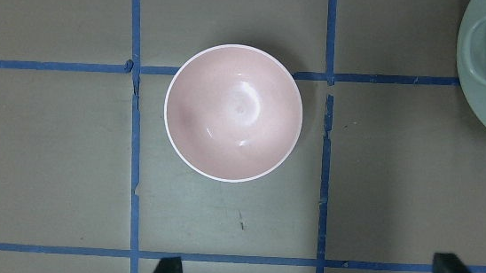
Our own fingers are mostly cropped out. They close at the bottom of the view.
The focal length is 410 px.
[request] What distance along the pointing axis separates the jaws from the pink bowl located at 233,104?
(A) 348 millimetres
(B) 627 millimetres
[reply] A
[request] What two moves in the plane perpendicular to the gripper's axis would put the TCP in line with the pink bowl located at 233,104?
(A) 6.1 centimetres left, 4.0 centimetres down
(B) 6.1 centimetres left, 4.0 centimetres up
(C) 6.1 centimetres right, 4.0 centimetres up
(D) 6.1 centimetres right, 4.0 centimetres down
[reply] B
